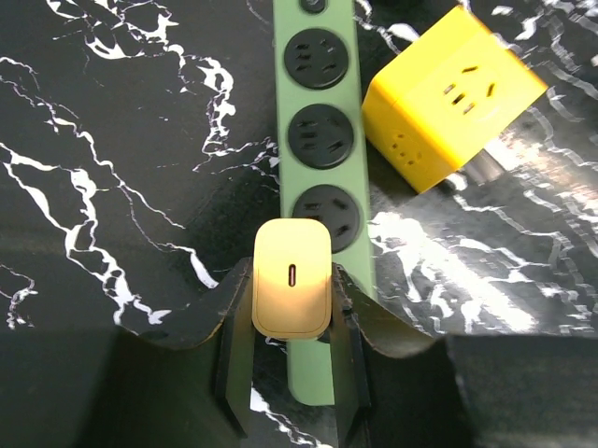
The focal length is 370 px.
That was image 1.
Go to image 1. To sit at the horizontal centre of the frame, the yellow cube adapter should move left.
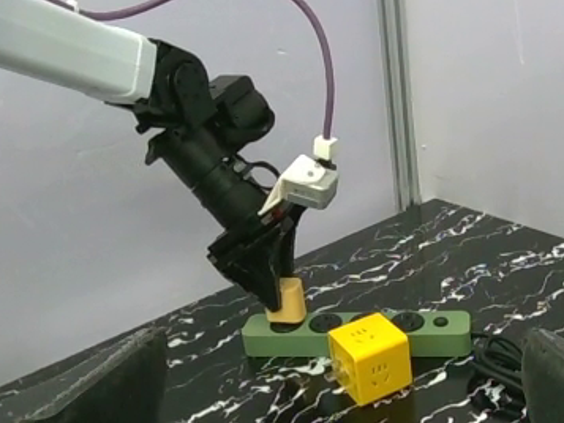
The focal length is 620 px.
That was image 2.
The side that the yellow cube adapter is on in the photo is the right.
